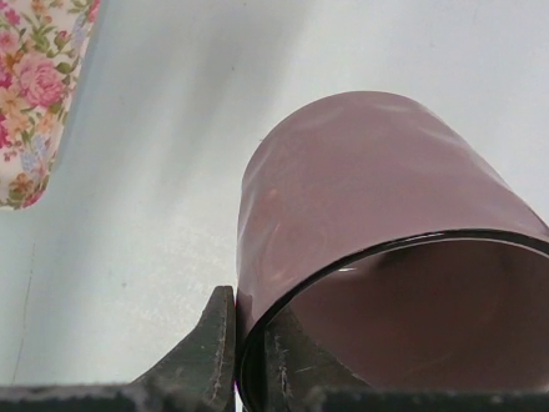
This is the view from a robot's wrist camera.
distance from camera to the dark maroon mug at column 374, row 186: 12 centimetres
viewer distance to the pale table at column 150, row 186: 36 centimetres
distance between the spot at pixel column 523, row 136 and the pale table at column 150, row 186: 32 centimetres
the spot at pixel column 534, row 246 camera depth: 11 centimetres
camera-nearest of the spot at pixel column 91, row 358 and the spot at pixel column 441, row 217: The spot at pixel column 441, row 217
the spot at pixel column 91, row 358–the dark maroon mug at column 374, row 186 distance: 31 centimetres
